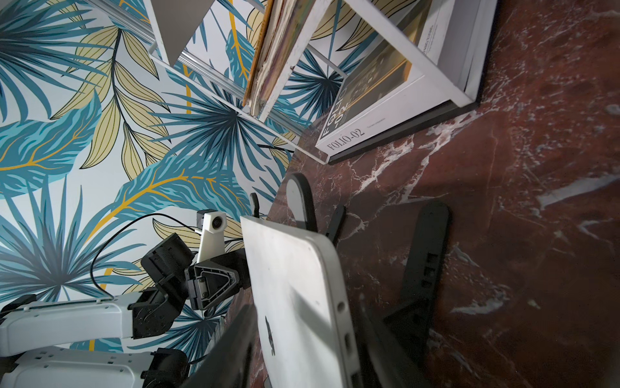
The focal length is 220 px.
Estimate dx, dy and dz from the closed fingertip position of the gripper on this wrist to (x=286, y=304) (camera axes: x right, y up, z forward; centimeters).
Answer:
(-1.1, -0.8, 2.5)

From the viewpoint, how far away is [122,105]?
2.355ft

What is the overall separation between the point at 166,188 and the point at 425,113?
78.6cm

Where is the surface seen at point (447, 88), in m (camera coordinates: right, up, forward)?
(0.130, 0.087, 0.197)

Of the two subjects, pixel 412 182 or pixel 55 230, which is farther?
pixel 55 230

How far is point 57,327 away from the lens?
1.156 ft

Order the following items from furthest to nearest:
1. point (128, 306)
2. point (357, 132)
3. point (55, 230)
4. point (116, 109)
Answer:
point (116, 109) → point (55, 230) → point (128, 306) → point (357, 132)

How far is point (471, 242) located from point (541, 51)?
161 mm

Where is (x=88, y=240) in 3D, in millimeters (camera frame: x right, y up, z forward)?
(-645, -138, 650)

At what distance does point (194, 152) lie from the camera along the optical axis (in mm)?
790

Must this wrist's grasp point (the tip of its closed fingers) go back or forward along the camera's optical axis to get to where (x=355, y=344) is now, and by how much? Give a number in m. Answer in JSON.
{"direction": "back", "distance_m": 0.024}

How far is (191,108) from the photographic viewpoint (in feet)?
2.631

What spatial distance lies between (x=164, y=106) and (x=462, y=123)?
0.879 metres

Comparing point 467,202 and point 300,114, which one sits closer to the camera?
point 467,202

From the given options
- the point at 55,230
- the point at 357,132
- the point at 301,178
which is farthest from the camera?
the point at 55,230

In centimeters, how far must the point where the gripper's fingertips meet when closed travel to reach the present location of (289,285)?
1.6

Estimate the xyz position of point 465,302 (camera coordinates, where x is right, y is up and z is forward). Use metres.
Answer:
(0.113, -0.074, 0.153)

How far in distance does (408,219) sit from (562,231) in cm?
11.0

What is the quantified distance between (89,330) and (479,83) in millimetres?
636

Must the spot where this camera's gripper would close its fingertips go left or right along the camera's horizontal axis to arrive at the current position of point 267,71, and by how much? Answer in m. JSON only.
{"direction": "left", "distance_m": 0.047}

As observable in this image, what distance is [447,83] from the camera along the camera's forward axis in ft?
0.637

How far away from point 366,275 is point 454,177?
0.428ft

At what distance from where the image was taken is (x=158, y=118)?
0.756 meters

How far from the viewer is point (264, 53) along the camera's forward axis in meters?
0.249

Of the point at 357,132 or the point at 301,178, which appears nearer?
the point at 301,178

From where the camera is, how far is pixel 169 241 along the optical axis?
40.0 cm

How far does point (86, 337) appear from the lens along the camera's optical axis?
364 mm
